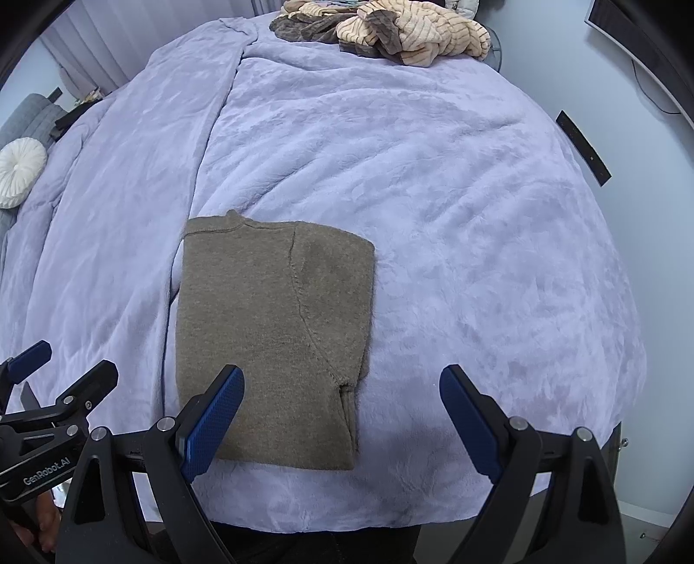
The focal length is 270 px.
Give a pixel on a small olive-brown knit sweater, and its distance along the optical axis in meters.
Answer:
[269, 339], 0.261 meters

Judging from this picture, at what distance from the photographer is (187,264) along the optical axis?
29.1 cm

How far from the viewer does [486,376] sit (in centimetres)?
25.2

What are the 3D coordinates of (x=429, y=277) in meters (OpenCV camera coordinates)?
(0.100, -0.023, 0.299)

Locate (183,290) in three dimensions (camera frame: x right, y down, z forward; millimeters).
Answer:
(-189, -9, 278)

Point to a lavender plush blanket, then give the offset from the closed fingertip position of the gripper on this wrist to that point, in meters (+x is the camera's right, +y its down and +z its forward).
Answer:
[456, 242], offset (0.138, -0.104, 0.175)

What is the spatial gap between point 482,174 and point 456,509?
0.413 metres

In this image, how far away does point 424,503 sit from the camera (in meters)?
0.212

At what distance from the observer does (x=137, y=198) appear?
35.2cm

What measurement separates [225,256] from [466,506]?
40.0cm

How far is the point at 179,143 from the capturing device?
373mm

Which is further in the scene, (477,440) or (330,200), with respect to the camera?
(330,200)

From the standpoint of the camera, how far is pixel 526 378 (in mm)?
240

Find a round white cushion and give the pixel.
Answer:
(19, 172)

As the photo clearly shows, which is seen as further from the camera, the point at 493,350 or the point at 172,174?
the point at 172,174

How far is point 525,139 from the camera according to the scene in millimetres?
311

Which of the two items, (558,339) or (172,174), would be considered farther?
(172,174)

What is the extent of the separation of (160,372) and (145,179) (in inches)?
13.68

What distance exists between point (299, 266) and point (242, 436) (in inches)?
7.31

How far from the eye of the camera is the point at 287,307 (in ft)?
0.884
